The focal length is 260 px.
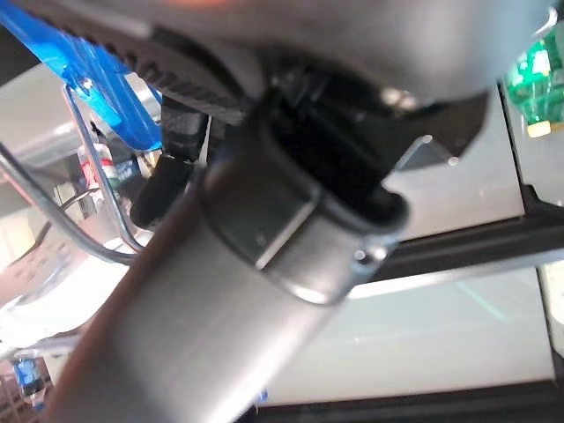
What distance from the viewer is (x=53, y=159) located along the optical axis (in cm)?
53.0

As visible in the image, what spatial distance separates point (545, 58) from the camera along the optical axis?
13.80 inches

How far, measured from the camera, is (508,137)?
0.555m

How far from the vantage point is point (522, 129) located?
1.792ft

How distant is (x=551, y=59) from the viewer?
352 mm

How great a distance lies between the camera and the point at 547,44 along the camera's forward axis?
34.8cm

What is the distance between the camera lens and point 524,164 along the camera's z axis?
21.74 inches

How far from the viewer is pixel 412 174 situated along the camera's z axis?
60.8cm

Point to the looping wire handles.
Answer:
(99, 168)
